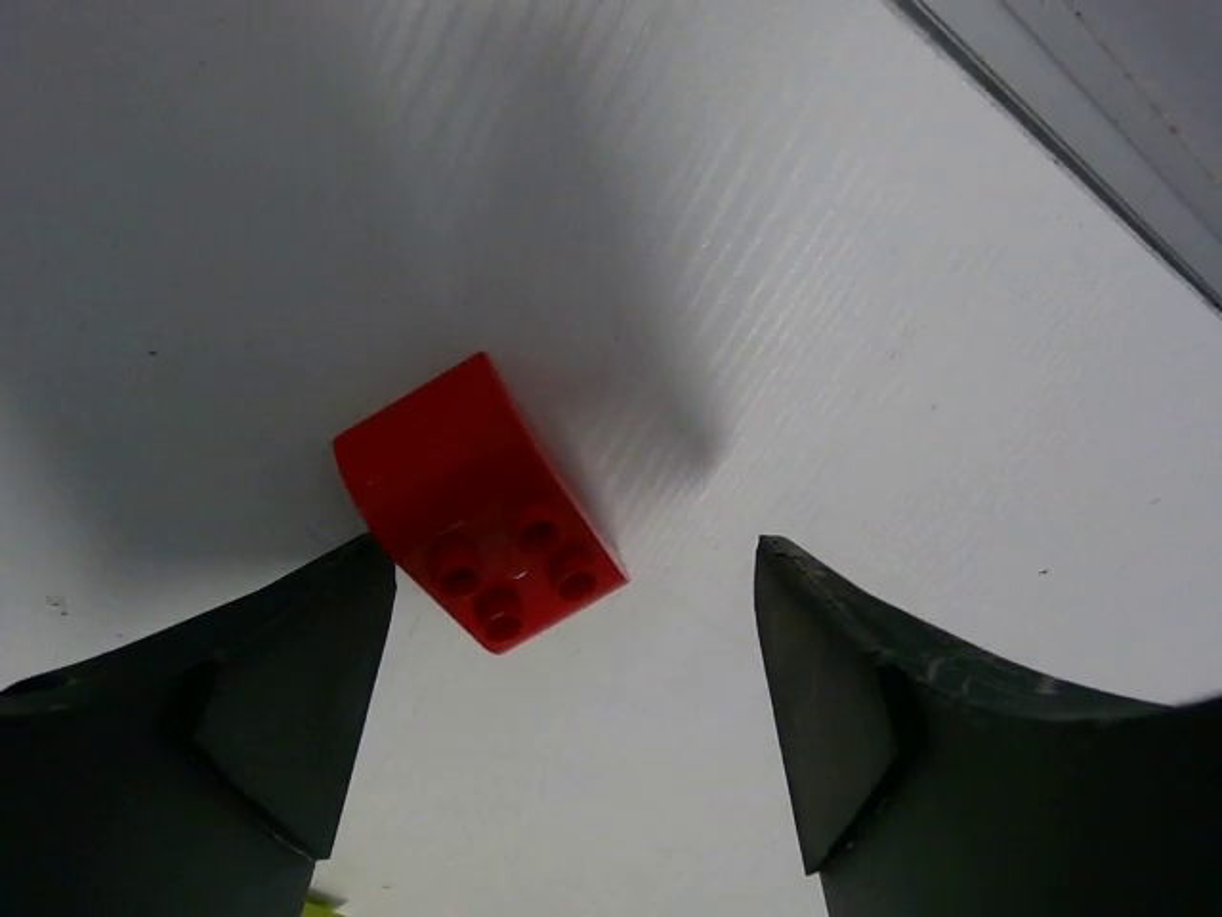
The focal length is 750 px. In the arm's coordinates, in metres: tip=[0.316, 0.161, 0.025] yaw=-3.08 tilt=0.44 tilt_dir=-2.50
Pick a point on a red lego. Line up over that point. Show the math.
Red lego: pixel (447, 472)
Where the gripper would land: (569, 550)
Error right in the image ≈ -0.021 m
Error up in the image ≈ 0.026 m
Image right, in the arm's axes = (cos(yaw), sin(yaw)) = (cos(-3.08), sin(-3.08)) = (-0.998, -0.062)
Image up, in the arm's axes = (-sin(yaw), cos(yaw)) = (0.062, -0.998)
Move = error right * image right + error up * image up = -0.021 * (-0.998, -0.062) + 0.026 * (0.062, -0.998) = (0.023, -0.025) m
New position = tip + move = (0.316, 0.161) + (0.023, -0.025) = (0.339, 0.136) m
Distance to move = sqrt(0.023^2 + (-0.025)^2) = 0.034 m
Lined up before the move (within 0.02 m)? 0.034 >= 0.02, so no
